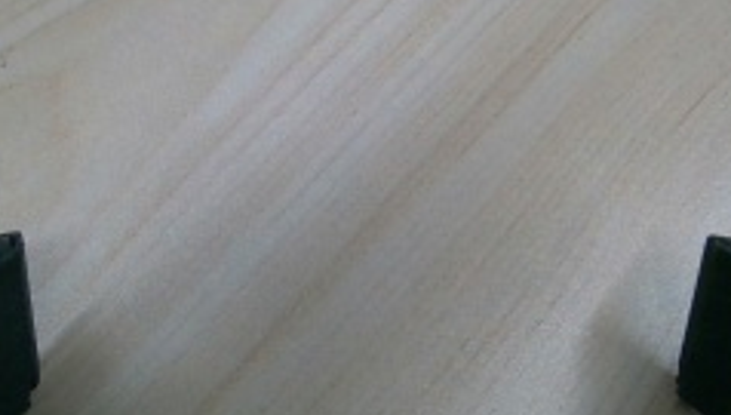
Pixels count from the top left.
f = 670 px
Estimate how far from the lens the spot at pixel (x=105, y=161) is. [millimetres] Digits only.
113
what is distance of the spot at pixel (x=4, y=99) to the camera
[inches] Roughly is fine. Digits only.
5
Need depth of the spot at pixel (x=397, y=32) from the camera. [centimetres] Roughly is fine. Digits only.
13
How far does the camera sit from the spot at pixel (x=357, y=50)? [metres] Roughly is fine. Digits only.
0.13
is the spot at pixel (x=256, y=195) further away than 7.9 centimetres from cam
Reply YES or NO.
YES
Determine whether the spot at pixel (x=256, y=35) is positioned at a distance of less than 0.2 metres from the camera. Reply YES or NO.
YES
